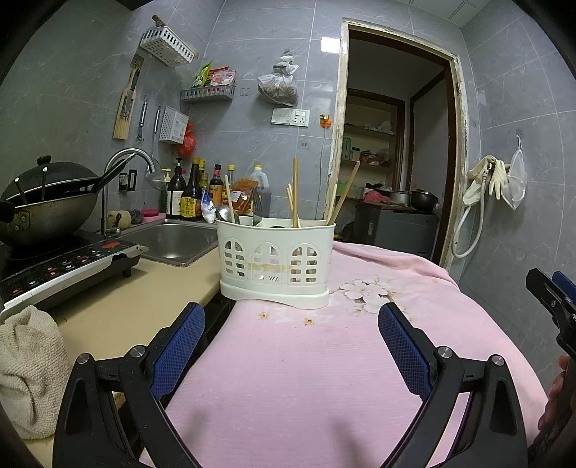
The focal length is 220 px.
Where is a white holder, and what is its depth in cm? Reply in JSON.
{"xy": [275, 263], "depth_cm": 31.5}
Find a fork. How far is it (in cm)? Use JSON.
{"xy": [256, 207], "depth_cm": 91.6}
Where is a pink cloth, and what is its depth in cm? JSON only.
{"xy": [306, 378], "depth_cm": 18.7}
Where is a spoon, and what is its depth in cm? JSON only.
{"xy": [225, 213], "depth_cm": 34.0}
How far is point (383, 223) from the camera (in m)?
1.317
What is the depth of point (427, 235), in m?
1.340
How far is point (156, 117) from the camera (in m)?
0.692
